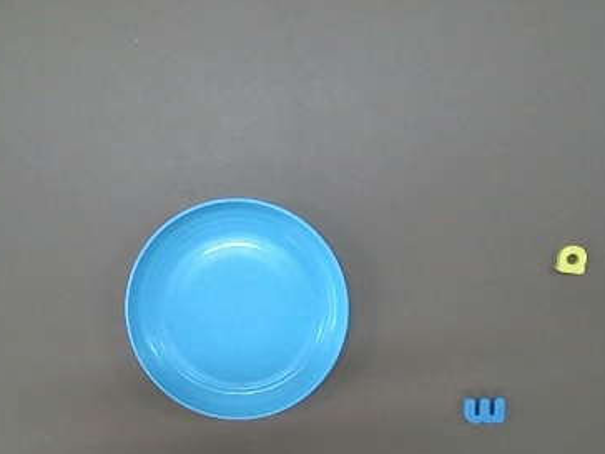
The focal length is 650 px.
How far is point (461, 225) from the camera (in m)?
0.583
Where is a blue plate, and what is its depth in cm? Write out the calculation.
Position in the image: (235, 290)
Endpoints: (125, 309), (348, 309)
Size in the image = 348 - 125 = 223 px
Real size ~ 19.7 cm
Distance from the camera = focal length * real size / size in the image = 650 * 19.7 / 223 = 57.4 cm
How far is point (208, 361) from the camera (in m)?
0.594
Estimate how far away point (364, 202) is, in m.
0.582
